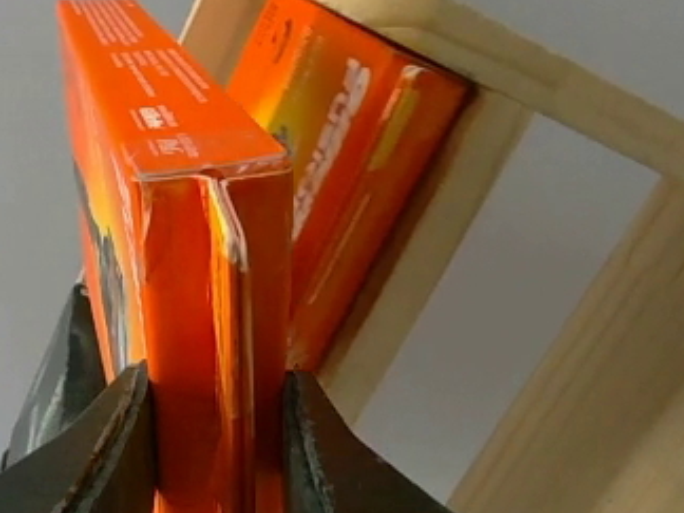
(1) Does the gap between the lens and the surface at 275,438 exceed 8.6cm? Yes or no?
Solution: yes
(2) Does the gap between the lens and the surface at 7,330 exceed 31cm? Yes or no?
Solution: yes
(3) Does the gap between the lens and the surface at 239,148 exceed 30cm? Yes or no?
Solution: no
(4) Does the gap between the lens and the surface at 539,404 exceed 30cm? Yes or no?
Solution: yes
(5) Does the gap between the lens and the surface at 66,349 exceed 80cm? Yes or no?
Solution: no
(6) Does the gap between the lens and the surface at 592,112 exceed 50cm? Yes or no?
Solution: no
